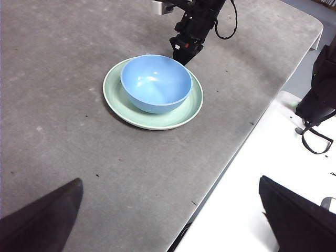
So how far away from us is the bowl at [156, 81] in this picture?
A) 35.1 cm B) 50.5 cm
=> B) 50.5 cm
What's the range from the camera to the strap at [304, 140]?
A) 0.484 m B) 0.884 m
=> A) 0.484 m
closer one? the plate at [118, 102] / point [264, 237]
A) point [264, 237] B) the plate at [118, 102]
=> A) point [264, 237]
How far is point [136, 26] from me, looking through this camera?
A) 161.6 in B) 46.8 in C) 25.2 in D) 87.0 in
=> C) 25.2 in
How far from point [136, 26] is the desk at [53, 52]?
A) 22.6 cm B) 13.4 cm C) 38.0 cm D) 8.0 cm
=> A) 22.6 cm
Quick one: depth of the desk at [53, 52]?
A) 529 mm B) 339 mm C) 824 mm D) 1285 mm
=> A) 529 mm
